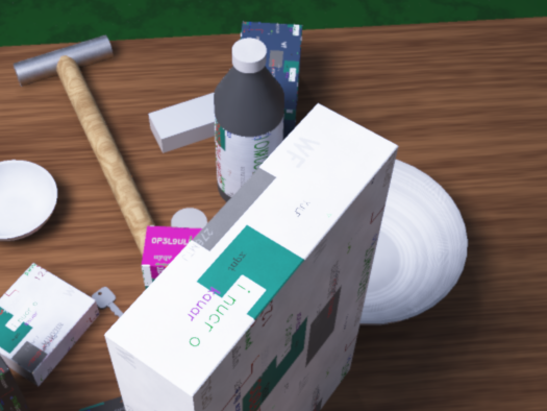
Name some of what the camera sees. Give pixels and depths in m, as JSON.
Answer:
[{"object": "bowl", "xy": [8, 200], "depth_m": 0.909}, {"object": "box", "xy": [253, 323], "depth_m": 0.481}, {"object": "block", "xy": [183, 123], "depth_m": 0.950}, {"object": "bottle", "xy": [246, 117], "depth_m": 0.803}]

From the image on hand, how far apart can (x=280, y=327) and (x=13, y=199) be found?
1.550ft

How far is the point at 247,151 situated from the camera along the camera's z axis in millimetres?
838

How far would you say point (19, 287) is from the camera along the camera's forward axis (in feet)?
2.696

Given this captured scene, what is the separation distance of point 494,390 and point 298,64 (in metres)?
0.381

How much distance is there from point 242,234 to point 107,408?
0.341m

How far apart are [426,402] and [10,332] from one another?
379 mm

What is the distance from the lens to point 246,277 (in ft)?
1.623

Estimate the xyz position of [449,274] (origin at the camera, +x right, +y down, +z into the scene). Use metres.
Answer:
(0.165, 0.065, 0.835)

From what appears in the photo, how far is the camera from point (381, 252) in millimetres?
883

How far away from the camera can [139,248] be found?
2.843 ft

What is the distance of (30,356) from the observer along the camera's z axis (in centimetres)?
78.1

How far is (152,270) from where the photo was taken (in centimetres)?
67.4

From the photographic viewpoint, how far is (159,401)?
49.4 cm

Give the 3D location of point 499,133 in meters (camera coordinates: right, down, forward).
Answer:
(0.248, -0.079, 0.984)
